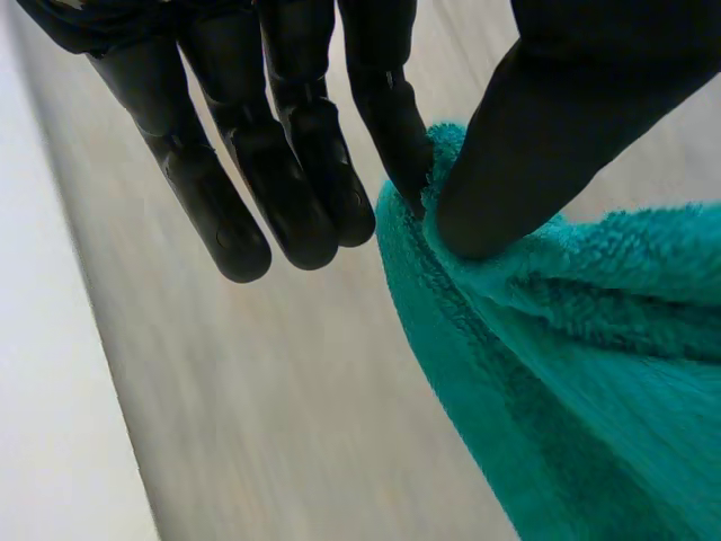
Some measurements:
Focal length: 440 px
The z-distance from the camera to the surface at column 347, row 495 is 47 centimetres.
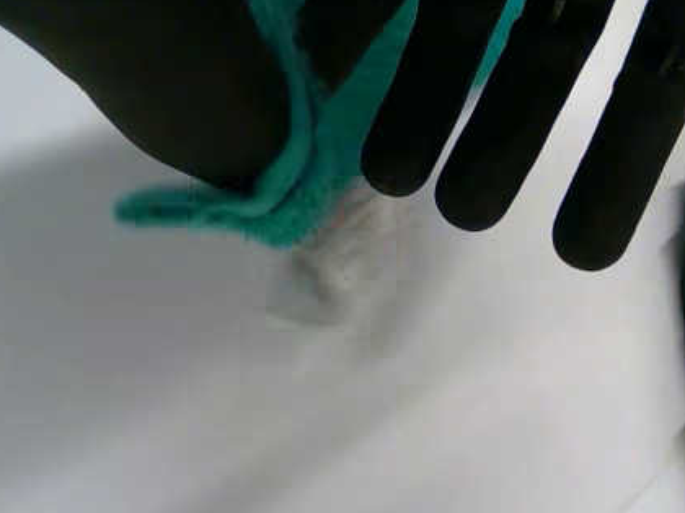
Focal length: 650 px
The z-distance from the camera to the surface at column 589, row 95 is 31 centimetres.
